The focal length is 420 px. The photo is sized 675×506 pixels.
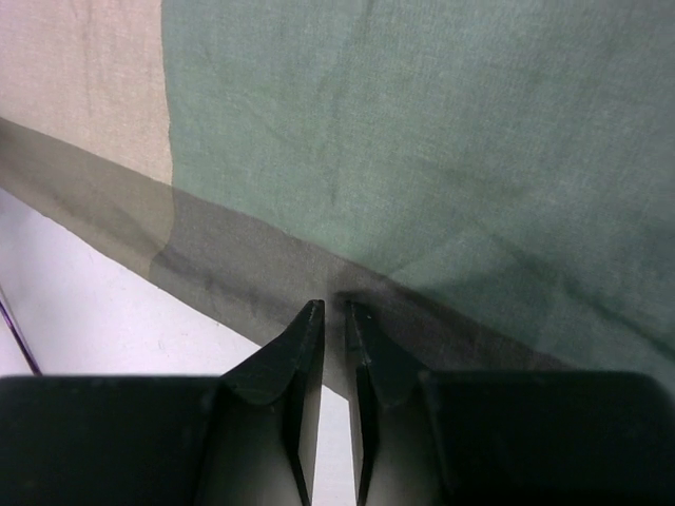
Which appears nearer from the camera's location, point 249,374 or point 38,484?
point 38,484

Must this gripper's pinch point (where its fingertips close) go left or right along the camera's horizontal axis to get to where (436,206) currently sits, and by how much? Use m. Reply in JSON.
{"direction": "right", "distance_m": 0.029}

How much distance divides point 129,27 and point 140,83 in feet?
0.07

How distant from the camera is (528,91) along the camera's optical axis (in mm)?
100

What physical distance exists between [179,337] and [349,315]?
0.12m

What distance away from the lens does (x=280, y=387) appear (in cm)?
7.2

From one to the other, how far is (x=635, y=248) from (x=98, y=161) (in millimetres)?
222

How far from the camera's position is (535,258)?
0.355ft

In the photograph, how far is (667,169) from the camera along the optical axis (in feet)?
0.29

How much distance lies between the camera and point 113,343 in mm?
256

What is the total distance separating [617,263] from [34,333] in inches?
15.05

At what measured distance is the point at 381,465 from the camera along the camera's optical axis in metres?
0.06

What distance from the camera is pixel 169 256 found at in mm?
192

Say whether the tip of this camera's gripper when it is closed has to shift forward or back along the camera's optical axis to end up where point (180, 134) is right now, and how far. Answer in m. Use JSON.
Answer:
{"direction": "forward", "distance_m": 0.020}

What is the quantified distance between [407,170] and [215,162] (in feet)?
0.26

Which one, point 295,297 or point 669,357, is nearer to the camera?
point 669,357

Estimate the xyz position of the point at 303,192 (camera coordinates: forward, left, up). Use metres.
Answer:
(0.144, 0.011, 0.020)

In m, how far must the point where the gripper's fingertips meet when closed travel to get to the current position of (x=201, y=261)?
0.07

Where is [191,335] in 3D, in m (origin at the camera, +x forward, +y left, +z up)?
(0.208, 0.072, -0.042)

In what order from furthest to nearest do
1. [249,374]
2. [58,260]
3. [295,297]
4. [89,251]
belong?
[58,260]
[89,251]
[295,297]
[249,374]

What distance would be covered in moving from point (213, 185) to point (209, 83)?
3.8 centimetres

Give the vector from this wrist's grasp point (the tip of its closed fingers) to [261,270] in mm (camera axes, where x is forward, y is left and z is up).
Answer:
(15, 29, 13)

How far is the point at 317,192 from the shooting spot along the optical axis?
140 mm

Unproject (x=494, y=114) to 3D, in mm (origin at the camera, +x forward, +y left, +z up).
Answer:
(105, -41, 35)

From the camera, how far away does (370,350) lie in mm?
94

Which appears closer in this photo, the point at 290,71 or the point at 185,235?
the point at 290,71

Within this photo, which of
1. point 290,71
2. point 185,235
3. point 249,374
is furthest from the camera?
point 185,235
